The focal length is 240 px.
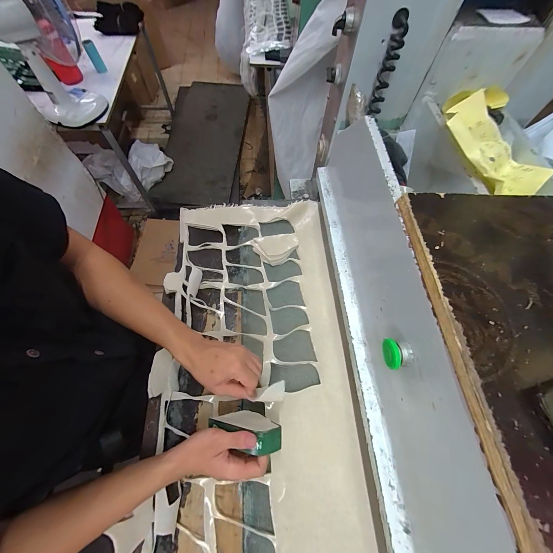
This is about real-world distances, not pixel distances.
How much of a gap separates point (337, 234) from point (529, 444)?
1.387 ft

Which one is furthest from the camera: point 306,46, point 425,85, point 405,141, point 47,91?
point 47,91

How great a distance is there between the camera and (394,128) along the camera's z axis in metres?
0.561

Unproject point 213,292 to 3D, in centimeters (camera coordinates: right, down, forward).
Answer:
(-15.1, 3.9, 58.4)

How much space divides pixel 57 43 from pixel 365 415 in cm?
201.7

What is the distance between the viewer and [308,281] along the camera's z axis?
0.603 meters

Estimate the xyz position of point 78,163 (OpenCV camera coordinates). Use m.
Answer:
(-1.081, -0.618, 1.335)

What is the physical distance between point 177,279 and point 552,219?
2.108 feet

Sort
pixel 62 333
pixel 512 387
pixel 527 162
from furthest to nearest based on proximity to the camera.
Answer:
pixel 527 162 > pixel 62 333 > pixel 512 387

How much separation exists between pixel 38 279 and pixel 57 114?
5.136 ft

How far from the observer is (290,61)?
2.967 ft

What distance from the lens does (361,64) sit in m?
0.653

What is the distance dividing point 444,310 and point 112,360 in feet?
1.355

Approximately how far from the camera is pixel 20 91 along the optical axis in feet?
3.391

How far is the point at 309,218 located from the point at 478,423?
0.549 meters

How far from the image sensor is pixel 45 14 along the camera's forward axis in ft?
3.452

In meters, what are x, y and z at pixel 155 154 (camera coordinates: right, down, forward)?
(-1.034, -1.042, 2.088)

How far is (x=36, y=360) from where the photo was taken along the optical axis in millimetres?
243

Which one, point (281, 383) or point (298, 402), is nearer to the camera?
point (281, 383)

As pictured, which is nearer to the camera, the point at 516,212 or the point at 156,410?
the point at 516,212

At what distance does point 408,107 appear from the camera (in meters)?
0.527

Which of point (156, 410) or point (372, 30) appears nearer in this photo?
point (156, 410)

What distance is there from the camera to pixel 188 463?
34.9 centimetres
